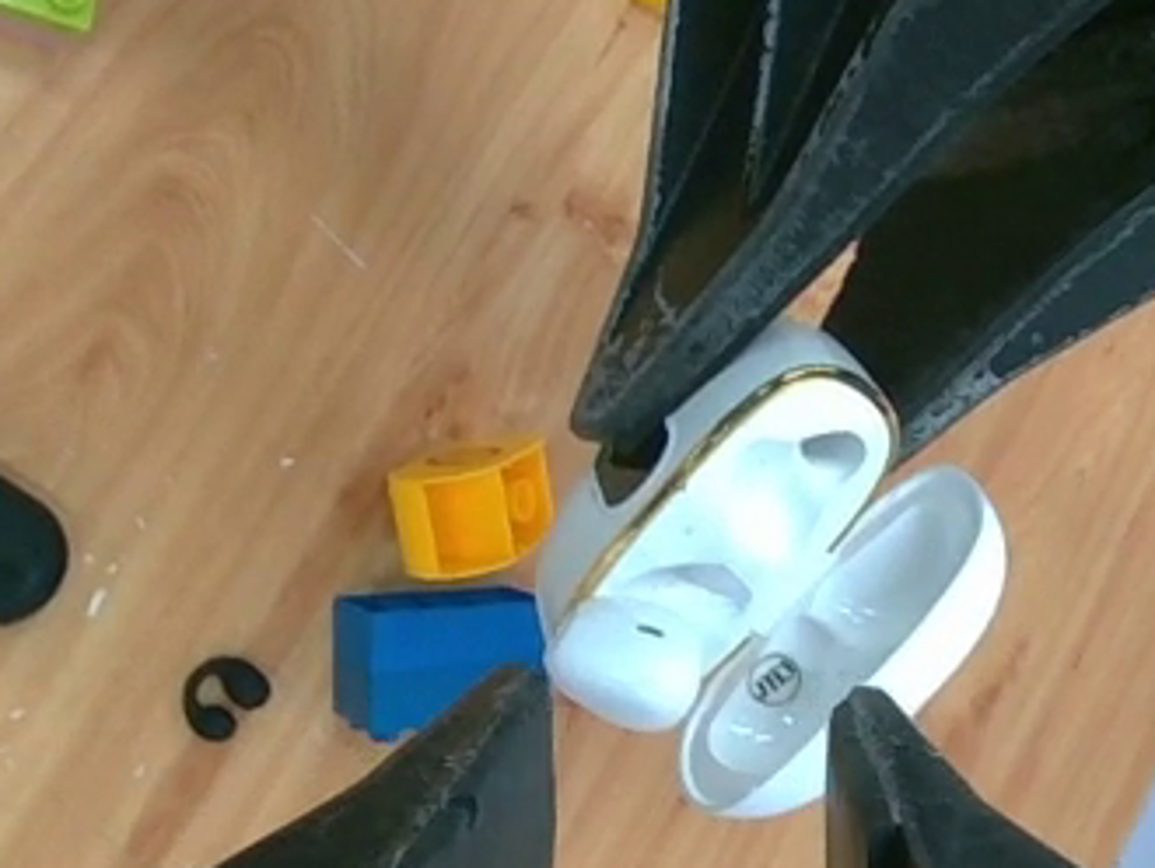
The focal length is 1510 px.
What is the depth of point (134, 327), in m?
0.44
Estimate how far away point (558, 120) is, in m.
0.51
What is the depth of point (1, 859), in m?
0.44
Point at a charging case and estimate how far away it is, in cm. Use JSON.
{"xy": [754, 593], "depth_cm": 18.4}
